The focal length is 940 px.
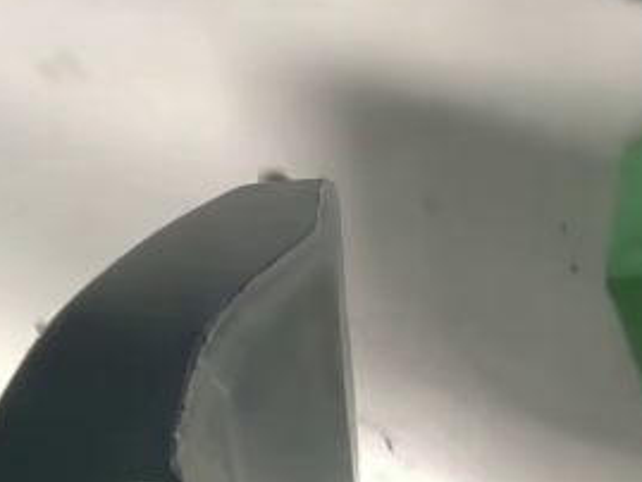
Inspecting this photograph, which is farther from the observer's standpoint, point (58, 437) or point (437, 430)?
point (437, 430)

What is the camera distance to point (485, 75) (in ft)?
0.556

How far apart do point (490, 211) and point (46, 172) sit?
4.15 inches

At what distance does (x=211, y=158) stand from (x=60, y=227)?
0.174ft

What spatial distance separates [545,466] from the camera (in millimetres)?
236

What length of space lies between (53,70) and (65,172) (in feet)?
0.095

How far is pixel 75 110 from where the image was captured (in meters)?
0.206

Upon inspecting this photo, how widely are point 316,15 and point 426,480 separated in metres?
0.139

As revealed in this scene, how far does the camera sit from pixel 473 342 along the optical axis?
215 millimetres

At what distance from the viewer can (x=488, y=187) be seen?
18.5cm

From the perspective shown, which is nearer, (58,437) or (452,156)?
(58,437)

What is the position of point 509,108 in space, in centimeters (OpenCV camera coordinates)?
(3.5, -2.4, 17.3)

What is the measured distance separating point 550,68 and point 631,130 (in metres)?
0.019

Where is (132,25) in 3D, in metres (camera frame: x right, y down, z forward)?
(-0.037, -0.043, 0.187)

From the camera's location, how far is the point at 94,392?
3.29 inches

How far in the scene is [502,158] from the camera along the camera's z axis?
18.0 centimetres

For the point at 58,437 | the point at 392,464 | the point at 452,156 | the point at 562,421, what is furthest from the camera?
the point at 392,464

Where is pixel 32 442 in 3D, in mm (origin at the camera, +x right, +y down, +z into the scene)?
(-25, 17, 80)

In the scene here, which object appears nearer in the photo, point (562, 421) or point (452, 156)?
point (452, 156)

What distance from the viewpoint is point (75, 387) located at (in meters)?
0.085

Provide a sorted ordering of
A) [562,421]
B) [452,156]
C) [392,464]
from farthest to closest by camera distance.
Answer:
1. [392,464]
2. [562,421]
3. [452,156]

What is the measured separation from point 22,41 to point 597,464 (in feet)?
0.548

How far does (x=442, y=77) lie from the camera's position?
17.3 cm
